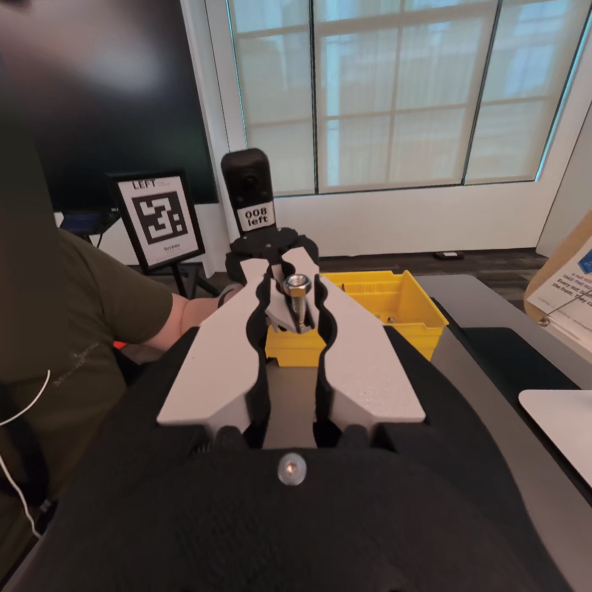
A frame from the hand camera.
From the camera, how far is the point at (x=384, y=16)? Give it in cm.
212.1
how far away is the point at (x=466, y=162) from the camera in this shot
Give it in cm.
256.2
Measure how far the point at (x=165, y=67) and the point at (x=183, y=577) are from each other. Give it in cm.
165.6
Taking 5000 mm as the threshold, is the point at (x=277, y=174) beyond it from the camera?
no
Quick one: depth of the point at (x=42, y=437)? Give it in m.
0.268
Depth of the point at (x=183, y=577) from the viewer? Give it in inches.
1.5
